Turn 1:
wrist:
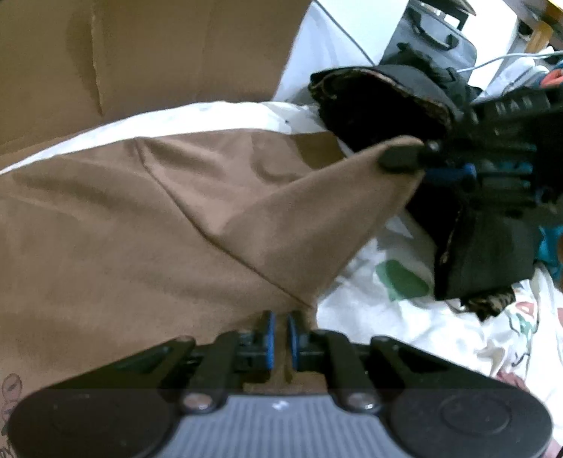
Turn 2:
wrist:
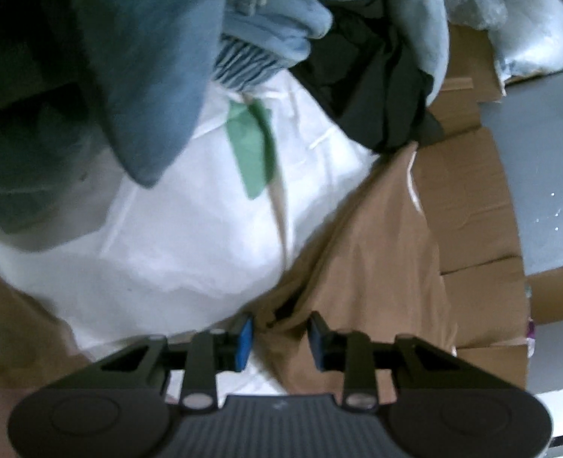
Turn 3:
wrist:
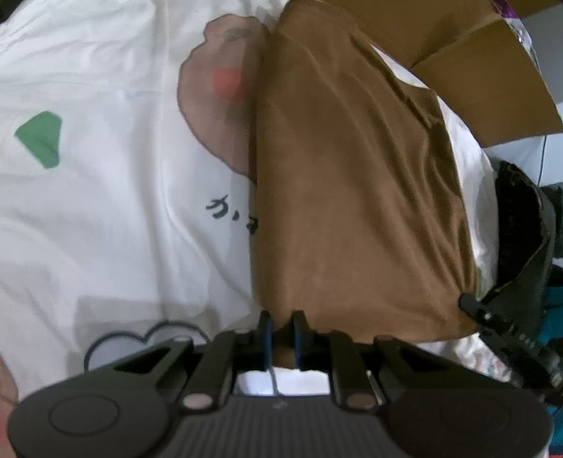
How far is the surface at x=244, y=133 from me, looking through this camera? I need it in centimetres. 20.7 cm or so.
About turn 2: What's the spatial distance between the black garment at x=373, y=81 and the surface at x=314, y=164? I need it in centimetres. roughly 13.2 cm
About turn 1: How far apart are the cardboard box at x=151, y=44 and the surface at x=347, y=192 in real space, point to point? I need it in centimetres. Around 25.0 cm, point to point.
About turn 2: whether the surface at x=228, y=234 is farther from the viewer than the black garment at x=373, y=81 no
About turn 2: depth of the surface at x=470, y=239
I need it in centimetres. 50.7 cm, roughly.
